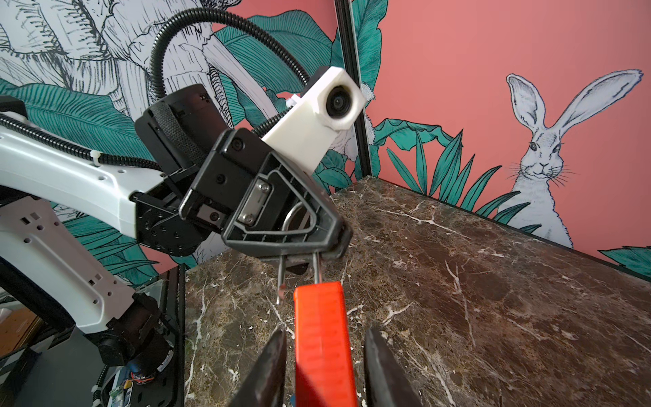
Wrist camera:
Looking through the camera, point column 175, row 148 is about 7.6 inches away.
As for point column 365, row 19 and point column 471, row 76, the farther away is point column 365, row 19.
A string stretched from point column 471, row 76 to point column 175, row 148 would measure 23.2 inches.
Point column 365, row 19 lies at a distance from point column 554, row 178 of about 24.3 inches.
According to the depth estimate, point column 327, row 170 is 33.9 inches from the camera.
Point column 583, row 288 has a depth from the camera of 14.6 inches.
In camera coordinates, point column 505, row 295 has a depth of 15.5 inches.
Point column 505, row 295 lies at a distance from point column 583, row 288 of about 4.5 inches.
